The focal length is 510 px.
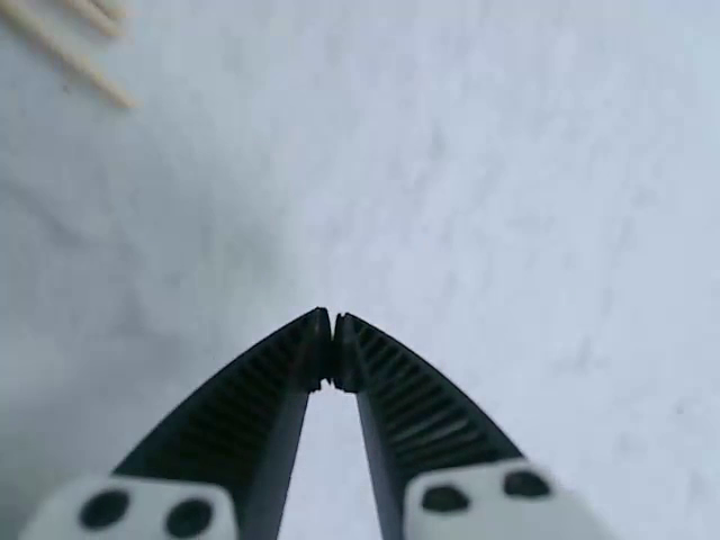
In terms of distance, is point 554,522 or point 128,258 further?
point 128,258

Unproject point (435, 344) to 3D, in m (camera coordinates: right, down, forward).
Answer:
(0.026, 0.029, 0.199)

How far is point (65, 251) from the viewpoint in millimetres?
151

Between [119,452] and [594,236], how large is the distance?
0.206 m

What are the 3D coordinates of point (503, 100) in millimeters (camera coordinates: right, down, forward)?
(55, -71, 212)

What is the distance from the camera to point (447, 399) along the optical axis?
0.332 ft

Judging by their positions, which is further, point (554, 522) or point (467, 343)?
point (467, 343)

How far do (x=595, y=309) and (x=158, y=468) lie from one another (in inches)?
7.92

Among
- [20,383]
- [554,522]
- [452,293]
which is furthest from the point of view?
[452,293]

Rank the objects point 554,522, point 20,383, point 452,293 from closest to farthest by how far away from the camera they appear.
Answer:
point 554,522, point 20,383, point 452,293

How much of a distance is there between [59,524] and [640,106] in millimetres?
268

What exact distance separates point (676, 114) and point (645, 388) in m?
0.135

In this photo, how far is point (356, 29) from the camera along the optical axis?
19.0 cm

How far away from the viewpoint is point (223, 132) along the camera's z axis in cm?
17.0

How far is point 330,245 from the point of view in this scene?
17.9 cm

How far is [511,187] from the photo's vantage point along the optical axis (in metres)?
0.213

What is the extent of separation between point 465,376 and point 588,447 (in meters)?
0.075

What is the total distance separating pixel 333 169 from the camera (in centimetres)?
18.1

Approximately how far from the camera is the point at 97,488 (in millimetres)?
77

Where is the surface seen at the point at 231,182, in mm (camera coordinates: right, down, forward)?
(-46, -29, 169)

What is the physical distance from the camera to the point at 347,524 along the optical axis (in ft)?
0.613

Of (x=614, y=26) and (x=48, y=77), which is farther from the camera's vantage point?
(x=614, y=26)

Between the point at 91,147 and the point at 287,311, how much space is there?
0.079 meters
